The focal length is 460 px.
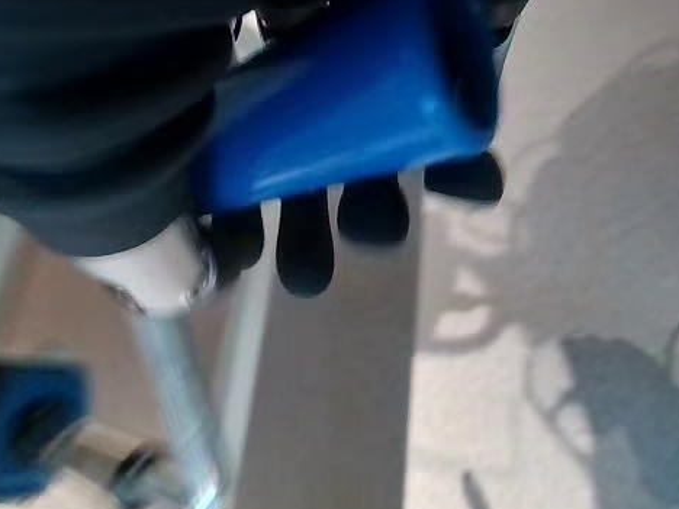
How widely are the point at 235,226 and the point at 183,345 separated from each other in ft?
0.176

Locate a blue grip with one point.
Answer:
(341,108)

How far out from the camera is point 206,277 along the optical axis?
11.5cm

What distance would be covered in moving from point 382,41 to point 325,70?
0.036 ft

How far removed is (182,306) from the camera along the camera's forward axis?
0.115m

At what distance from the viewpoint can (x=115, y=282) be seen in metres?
0.097

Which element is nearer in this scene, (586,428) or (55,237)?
(55,237)

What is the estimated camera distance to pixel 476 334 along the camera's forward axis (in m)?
0.432

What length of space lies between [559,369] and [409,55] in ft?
1.280

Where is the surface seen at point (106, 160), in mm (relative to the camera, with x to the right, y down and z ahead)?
(-34, -14, 65)

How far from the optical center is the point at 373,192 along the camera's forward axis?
0.139 meters

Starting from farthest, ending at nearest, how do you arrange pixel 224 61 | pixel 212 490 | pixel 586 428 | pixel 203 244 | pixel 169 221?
pixel 586 428 → pixel 212 490 → pixel 203 244 → pixel 169 221 → pixel 224 61

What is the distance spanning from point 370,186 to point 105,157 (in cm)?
8.7

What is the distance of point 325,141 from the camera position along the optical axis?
81mm

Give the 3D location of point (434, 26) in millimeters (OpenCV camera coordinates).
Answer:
(14, -34, 68)

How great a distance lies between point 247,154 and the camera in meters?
0.090

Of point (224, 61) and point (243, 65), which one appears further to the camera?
point (243, 65)

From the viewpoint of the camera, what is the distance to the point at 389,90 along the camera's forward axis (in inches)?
2.82
